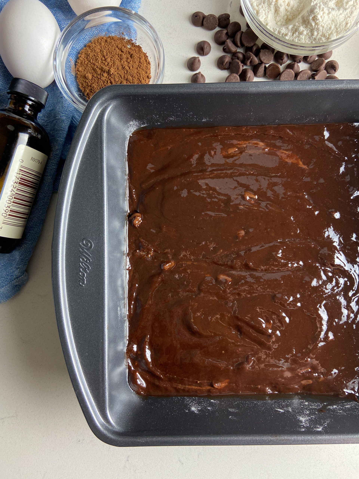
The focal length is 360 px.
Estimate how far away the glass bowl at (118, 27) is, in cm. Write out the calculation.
Edge pixels: (54, 74), (158, 35)
Actual size ~ 8.9 cm
Size in pixels = sqrt((158 - 54)**2 + (74 - 35)**2) = 111 px
Depth = focal length * actual size / size in pixels = 360 * 8.9 / 111 = 28.9 cm
